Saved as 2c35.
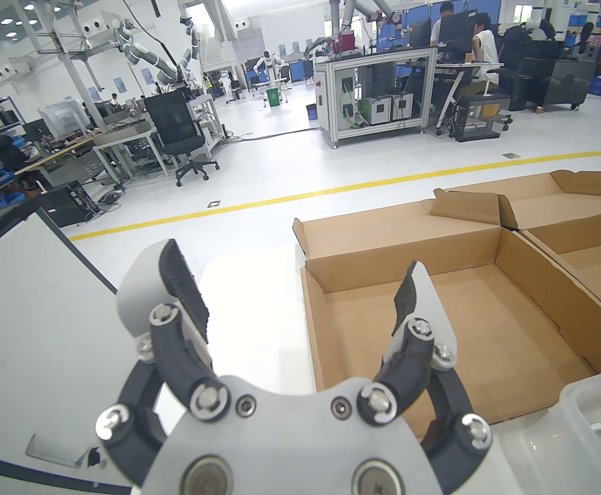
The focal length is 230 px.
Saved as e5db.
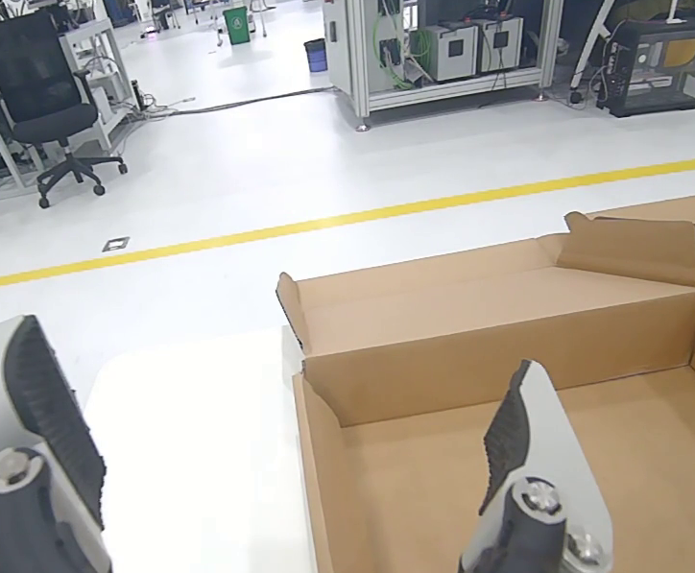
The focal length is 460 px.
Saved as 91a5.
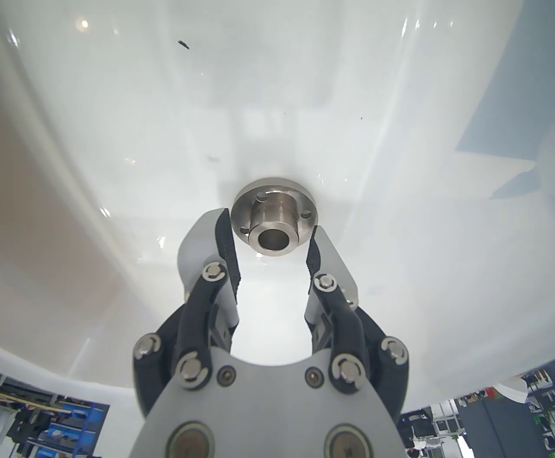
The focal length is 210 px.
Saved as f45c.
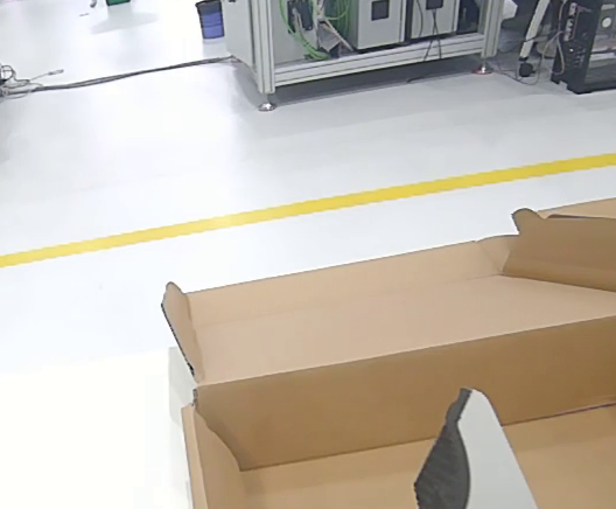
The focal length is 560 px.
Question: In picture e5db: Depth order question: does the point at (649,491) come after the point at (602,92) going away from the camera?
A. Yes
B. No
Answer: B. No

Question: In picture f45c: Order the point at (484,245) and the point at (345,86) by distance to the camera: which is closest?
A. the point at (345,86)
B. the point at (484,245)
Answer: B. the point at (484,245)

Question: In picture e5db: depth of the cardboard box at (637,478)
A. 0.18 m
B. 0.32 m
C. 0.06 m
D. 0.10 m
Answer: B. 0.32 m

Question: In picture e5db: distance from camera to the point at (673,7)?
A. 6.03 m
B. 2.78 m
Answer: B. 2.78 m

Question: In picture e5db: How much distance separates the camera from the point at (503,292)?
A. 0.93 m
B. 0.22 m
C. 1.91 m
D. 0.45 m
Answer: D. 0.45 m

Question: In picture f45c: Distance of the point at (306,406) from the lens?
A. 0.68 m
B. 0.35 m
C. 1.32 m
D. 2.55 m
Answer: B. 0.35 m

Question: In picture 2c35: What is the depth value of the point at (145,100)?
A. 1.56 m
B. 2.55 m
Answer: B. 2.55 m

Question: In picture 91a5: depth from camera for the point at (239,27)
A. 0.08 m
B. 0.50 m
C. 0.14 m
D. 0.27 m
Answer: A. 0.08 m

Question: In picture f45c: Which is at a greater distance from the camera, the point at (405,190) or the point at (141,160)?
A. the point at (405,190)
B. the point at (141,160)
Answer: B. the point at (141,160)

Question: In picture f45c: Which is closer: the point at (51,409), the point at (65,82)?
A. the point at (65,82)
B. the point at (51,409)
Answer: B. the point at (51,409)

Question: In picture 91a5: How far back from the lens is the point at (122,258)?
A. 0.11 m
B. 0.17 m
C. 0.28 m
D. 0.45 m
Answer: B. 0.17 m

